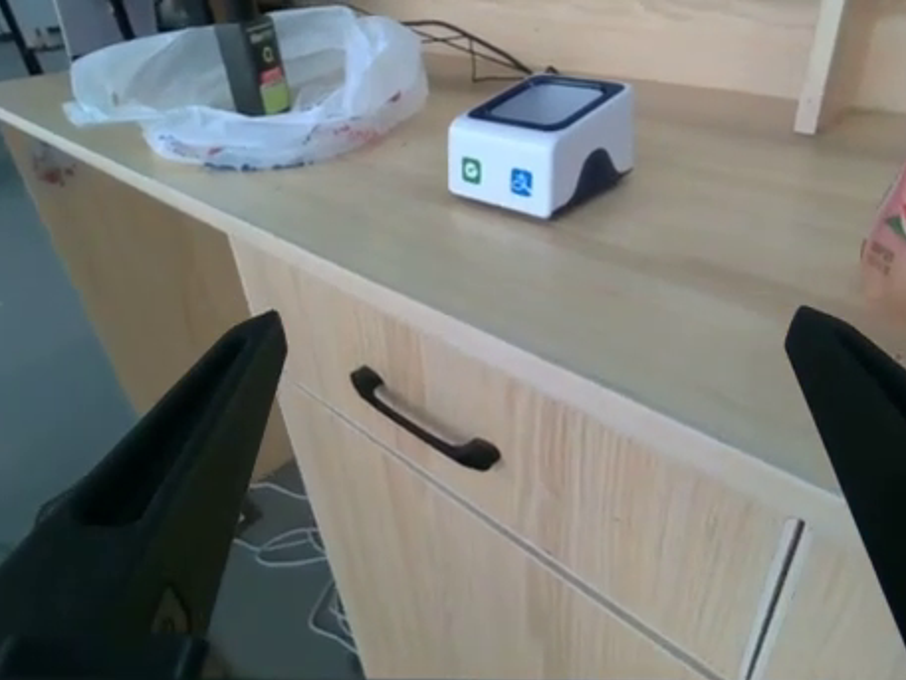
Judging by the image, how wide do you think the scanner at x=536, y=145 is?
I'd say 13.6 cm.
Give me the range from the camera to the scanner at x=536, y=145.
Depth: 41.8 cm.
